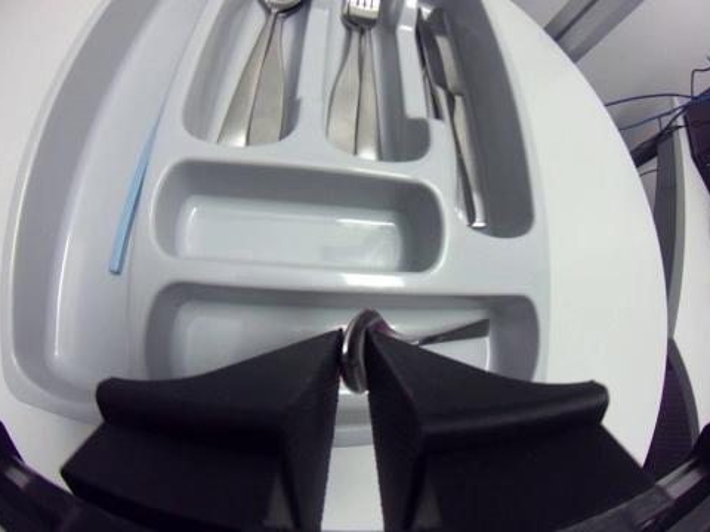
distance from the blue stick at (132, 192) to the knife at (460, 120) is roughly 22 cm
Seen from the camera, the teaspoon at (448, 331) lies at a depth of 18 cm.
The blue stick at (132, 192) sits 15 cm from the camera.
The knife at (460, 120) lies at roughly 21 cm from the camera.
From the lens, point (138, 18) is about 18 cm away.
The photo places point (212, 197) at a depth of 15 cm.
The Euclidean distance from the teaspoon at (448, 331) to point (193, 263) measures 13 cm.
